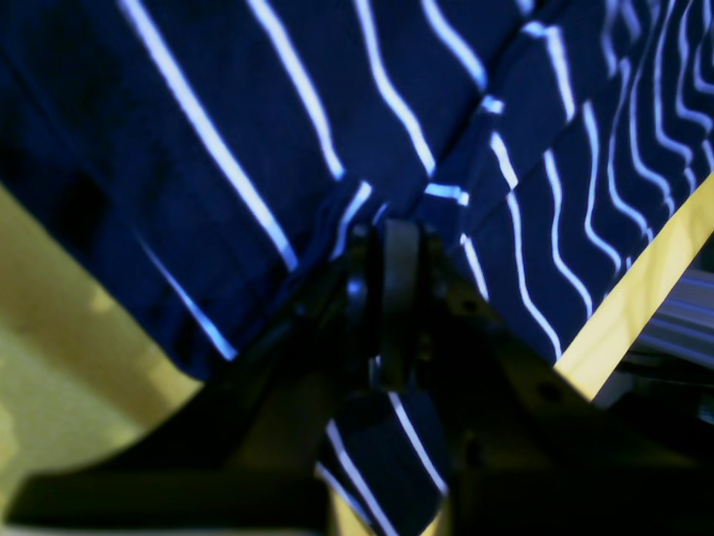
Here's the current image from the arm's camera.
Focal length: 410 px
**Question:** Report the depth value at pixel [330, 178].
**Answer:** 12.8cm

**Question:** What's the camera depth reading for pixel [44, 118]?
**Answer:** 9.1cm

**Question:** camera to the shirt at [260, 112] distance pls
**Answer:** 11.2cm

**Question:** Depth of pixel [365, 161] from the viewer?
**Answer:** 13.3cm

